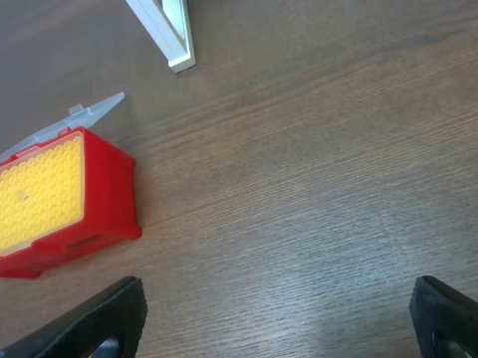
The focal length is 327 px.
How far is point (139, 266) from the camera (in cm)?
26.7
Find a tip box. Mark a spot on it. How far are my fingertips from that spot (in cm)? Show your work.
Where the fingertips would meet: pixel (278, 281), depth ~ 9.9 cm
Tip box: pixel (41, 203), depth ~ 24.6 cm
Ahead = object depth - fingertip depth = 24.6 - 9.9 = 14.7 cm
Right of the fingertips ~ -18.0 cm
Down from the fingertips ~ -1.4 cm
Distance = sqrt(ahead**2 + right**2 + down**2) = sqrt(14.7**2 + (-18.0)**2 + (-1.4)**2) = 23.3 cm
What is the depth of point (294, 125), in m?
0.273
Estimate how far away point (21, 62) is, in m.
0.427
